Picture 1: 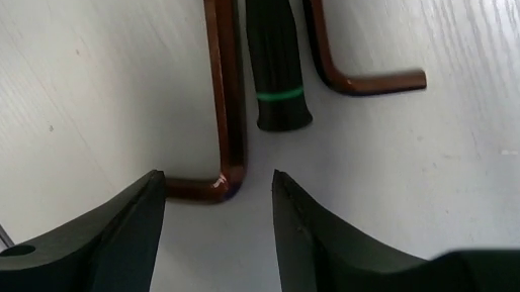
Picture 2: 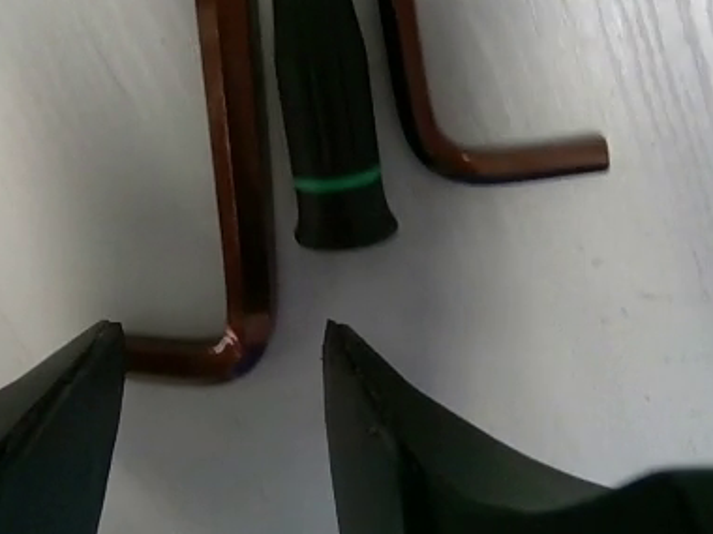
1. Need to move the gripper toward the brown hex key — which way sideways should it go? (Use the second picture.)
right
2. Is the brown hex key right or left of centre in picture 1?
right
